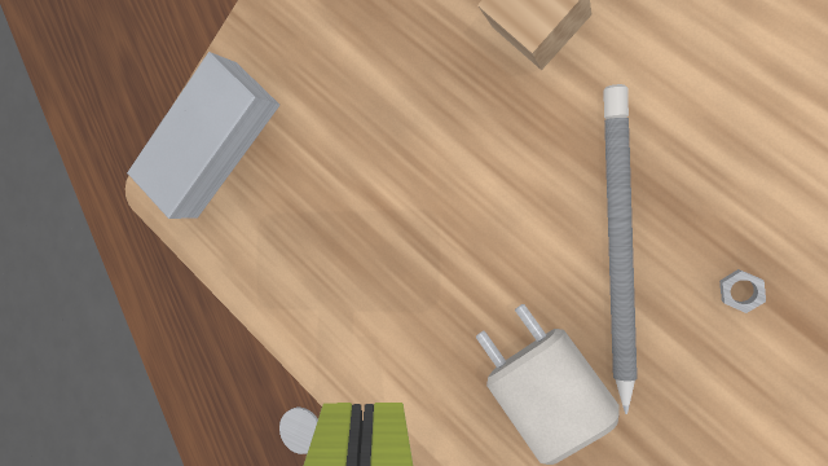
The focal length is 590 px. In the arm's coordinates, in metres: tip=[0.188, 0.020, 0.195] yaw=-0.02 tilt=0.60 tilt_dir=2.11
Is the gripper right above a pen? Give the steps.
Pen: pixel (620, 240)
Spot straight below the gripper: (475, 334)
Error right in the picture ≈ 0.056 m
Error up in the picture ≈ 0.040 m
Picture right, in the arm's axes = (cos(yaw), sin(yaw)) = (cos(-0.02), sin(-0.02)) = (1.000, -0.020)
Picture up, in the arm's axes = (-sin(yaw), cos(yaw)) = (0.020, 1.000)
Move = error right × picture right + error up × picture up = 0.056 × (1.000, -0.020) + 0.040 × (0.020, 1.000) = (0.057, 0.039) m
Target = tip + move = (0.188, 0.020) + (0.057, 0.039) = (0.245, 0.059) m
Distance to move = √(0.057² + 0.039²) = 0.069 m
Lined up (within 0.02 m)? 0.069 ≥ 0.02, so no
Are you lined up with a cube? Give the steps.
Cube: pixel (537, 23)
Spot straight below the gripper: (475, 334)
Error right in the picture ≈ 0.028 m
Error up in the picture ≈ 0.116 m
Picture right, in the arm's axes = (cos(yaw), sin(yaw)) = (cos(-0.02), sin(-0.02)) = (1.000, -0.020)
Picture up, in the arm's axes = (-sin(yaw), cos(yaw)) = (0.020, 1.000)
Move = error right × picture right + error up × picture up = 0.028 × (1.000, -0.020) + 0.116 × (0.020, 1.000) = (0.030, 0.115) m
Target = tip + move = (0.188, 0.020) + (0.030, 0.115) = (0.218, 0.135) m
Distance to move = √(0.030² + 0.115²) = 0.119 m
Lined up (within 0.02 m)? 0.119 ≥ 0.02, so no
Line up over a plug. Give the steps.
Plug: pixel (550, 392)
Spot straight below the gripper: (475, 334)
Error right in the picture ≈ 0.033 m
Error up in the picture ≈ -0.014 m
Picture right, in the arm's axes = (cos(yaw), sin(yaw)) = (cos(-0.02), sin(-0.02)) = (1.000, -0.020)
Picture up, in the arm's axes = (-sin(yaw), cos(yaw)) = (0.020, 1.000)
Move = error right × picture right + error up × picture up = 0.033 × (1.000, -0.020) + (-0.014) × (0.020, 1.000) = (0.033, -0.015) m
Target = tip + move = (0.188, 0.020) + (0.033, -0.015) = (0.221, 0.005) m
Distance to move = √(0.033² + (-0.015)²) = 0.036 m
Lined up to begin with (within 0.02 m)? 0.036 ≥ 0.02, so no
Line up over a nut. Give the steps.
Nut: pixel (752, 300)
Spot straight below the gripper: (475, 334)
Error right in the picture ≈ 0.100 m
Error up in the picture ≈ 0.020 m
Picture right, in the arm's axes = (cos(yaw), sin(yaw)) = (cos(-0.02), sin(-0.02)) = (1.000, -0.020)
Picture up, in the arm's axes = (-sin(yaw), cos(yaw)) = (0.020, 1.000)
Move = error right × picture right + error up × picture up = 0.100 × (1.000, -0.020) + 0.020 × (0.020, 1.000) = (0.100, 0.018) m
Target = tip + move = (0.188, 0.020) + (0.100, 0.018) = (0.288, 0.038) m
Distance to move = √(0.100² + 0.018²) = 0.102 m
Lined up to begin with (within 0.02 m)? 0.102 ≥ 0.02, so no
